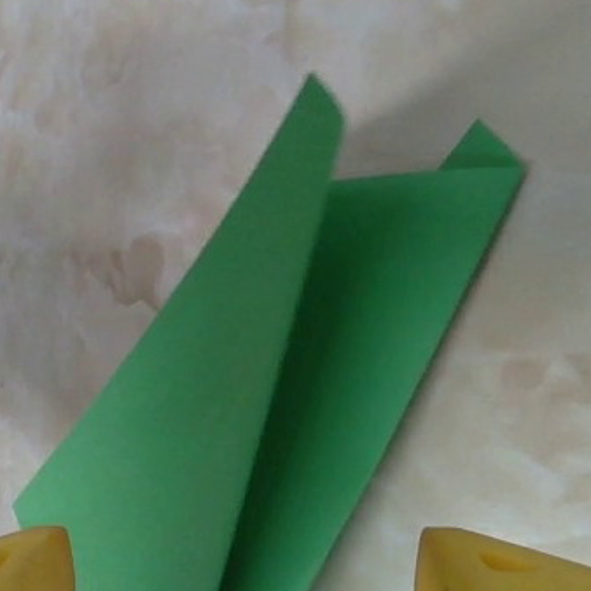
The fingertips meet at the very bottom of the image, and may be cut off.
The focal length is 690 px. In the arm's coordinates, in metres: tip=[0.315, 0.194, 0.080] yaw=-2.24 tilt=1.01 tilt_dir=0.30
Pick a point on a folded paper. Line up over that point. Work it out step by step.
Folded paper: at (294, 366)
Going straight down, the gripper lands at: (522, 491)
Offset right in the image ≈ -0.059 m
Offset up in the image ≈ 0.023 m
Image right, in the arm's axes = (cos(yaw), sin(yaw)) = (cos(-2.24), sin(-2.24)) = (-0.620, -0.784)
Image up, in the arm's axes = (-sin(yaw), cos(yaw)) = (0.784, -0.620)
Move = offset right × image right + offset up × image up = -0.059 × (-0.620, -0.784) + 0.023 × (0.784, -0.620) = (0.055, 0.032) m
Goal = tip + move = (0.315, 0.194) + (0.055, 0.032) = (0.370, 0.226) m
Distance to move = √(0.055² + 0.032²) = 0.064 m
Already lined up (within 0.02 m)? 0.064 ≥ 0.02, so no
